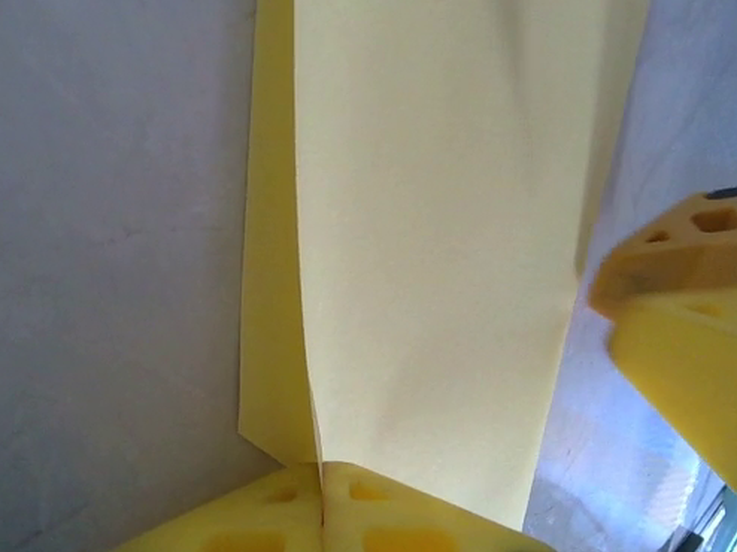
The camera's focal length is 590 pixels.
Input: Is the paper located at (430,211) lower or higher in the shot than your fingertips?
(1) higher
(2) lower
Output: 1
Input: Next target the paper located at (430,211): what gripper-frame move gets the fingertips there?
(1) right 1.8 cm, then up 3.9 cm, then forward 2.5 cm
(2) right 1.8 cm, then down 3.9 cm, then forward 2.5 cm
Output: 1
